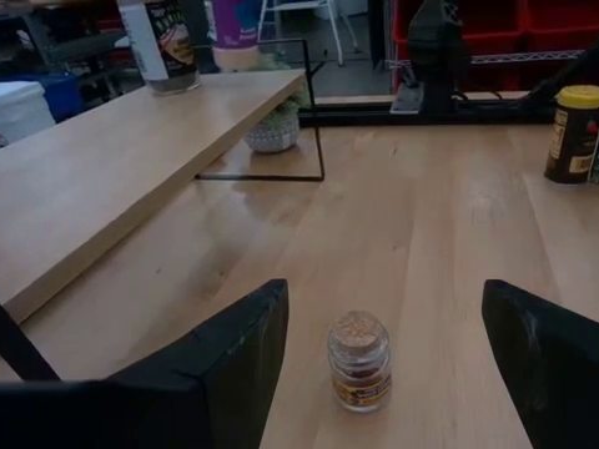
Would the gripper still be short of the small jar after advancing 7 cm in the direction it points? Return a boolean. true
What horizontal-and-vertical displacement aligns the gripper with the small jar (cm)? left: 0.6 and down: 10.2
